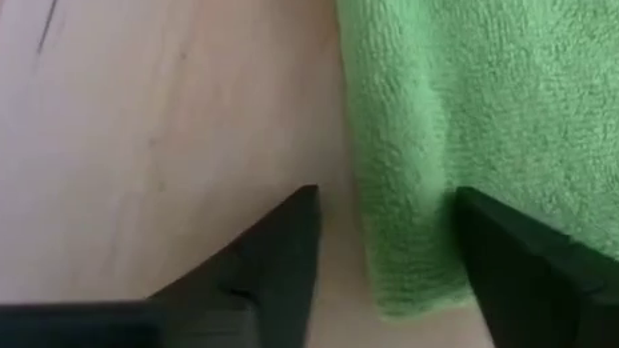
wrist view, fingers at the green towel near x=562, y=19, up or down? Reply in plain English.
Up, in its own frame.

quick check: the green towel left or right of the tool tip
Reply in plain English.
Should be right.

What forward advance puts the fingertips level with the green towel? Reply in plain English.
Still 2.8cm.

